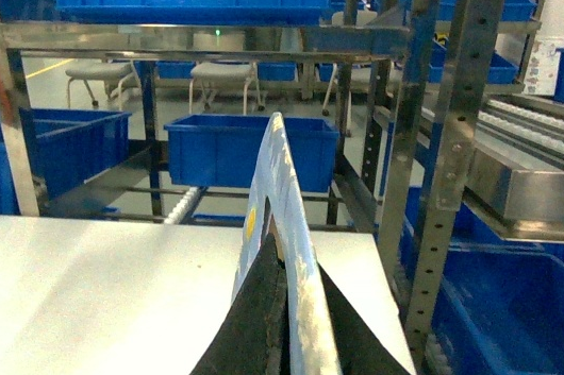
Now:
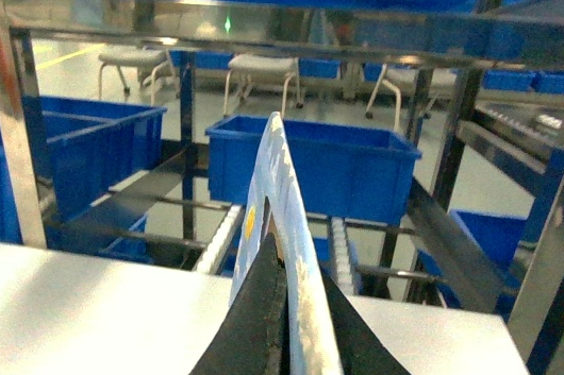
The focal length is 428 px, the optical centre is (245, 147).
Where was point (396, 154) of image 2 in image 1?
[320, 135]
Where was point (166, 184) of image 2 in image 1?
[135, 176]
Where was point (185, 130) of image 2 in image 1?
[149, 131]
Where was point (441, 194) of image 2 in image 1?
[366, 169]
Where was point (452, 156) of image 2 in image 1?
[375, 137]
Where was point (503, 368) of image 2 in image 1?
[366, 262]
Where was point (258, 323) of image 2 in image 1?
on the gripper
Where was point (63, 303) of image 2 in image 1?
[56, 248]
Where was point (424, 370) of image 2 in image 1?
hidden
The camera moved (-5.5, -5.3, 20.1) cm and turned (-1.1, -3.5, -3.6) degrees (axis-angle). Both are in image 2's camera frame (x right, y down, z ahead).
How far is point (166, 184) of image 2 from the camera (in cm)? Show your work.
Match in image 1: (135, 176)
Lens distortion: small
Without the rotation = (135, 176) rotated by (1.1, 3.5, 3.6) degrees = (161, 161)
Shift in y = 161 - 184 = -23 px
Pixels from centre = 161 - 147 = 14 px
Depth = (focal length * move down - pixels from centre * move ahead) / shift = (428 * (-5.3) - 14 * 20.1) / (-23) = (-2268.4 - 281.4) / (-23) = -2549.8 / (-23) = 110.9 cm
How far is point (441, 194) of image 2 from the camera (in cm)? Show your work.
Match in image 1: (366, 169)
Lens distortion: small
Without the rotation = (366, 169) rotated by (1.1, 3.5, 3.6) degrees = (393, 170)
Shift in x = 393 - 441 = -48 px
Pixels from centre = 393 - 245 = 148 px
Depth = (focal length * move right - pixels from centre * move ahead) / shift = (428 * (-5.5) - 148 * 20.1) / (-48) = (-2354 - 2974.8) / (-48) = -5328.8 / (-48) = 111.0 cm
